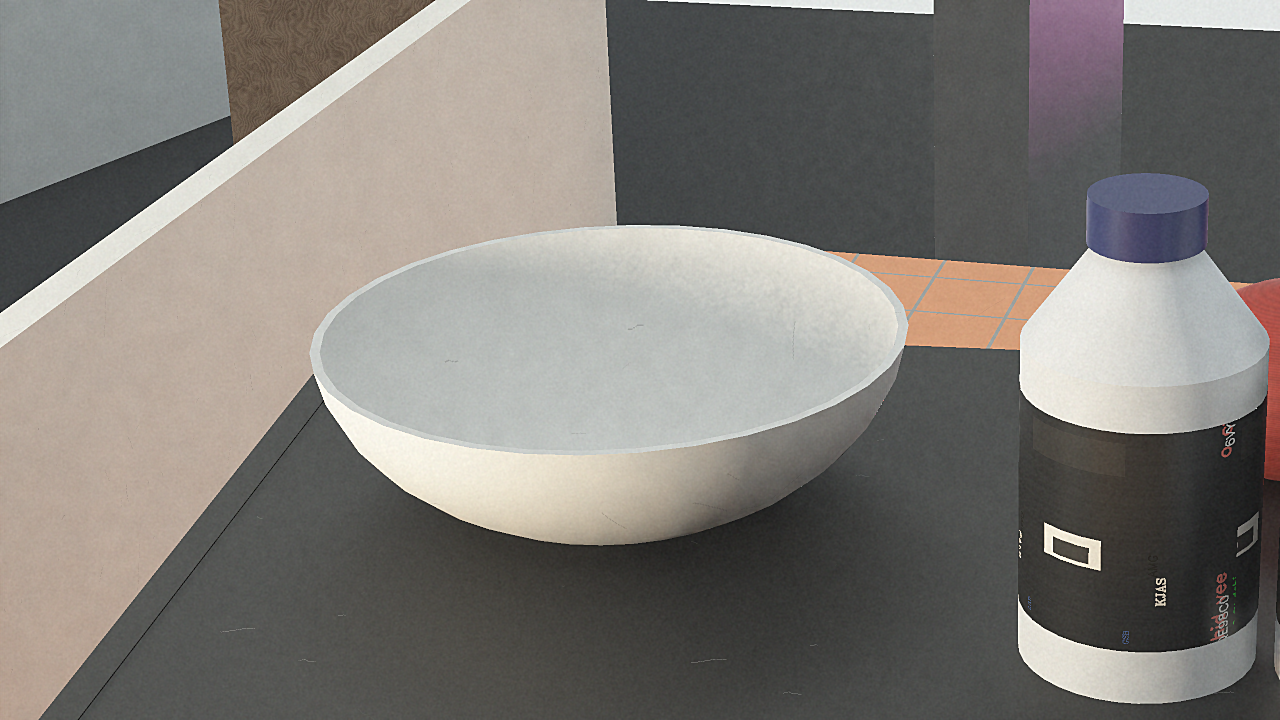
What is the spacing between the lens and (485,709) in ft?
2.452

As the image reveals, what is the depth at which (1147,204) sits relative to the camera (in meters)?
0.706

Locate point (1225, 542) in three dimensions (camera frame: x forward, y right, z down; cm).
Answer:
(72.2, 14.8, 4.6)

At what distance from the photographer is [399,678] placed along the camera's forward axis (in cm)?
76.5

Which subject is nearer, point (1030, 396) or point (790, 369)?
point (1030, 396)

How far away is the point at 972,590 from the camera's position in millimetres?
796

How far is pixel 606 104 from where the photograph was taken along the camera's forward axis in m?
1.859

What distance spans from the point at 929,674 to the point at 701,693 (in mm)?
60

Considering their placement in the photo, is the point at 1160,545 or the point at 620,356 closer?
the point at 1160,545

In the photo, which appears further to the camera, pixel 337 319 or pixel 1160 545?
pixel 337 319

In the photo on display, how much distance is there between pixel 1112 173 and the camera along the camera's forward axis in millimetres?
4231

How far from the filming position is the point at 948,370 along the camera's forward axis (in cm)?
93.8

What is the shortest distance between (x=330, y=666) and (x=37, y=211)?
12.807 ft

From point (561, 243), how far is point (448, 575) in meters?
0.150

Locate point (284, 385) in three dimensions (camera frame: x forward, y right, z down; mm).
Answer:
(1432, -178, 13)

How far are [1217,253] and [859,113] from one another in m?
0.860

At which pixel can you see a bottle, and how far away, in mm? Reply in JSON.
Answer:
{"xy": [1141, 458], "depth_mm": 708}

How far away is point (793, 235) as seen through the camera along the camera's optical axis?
14.134 feet
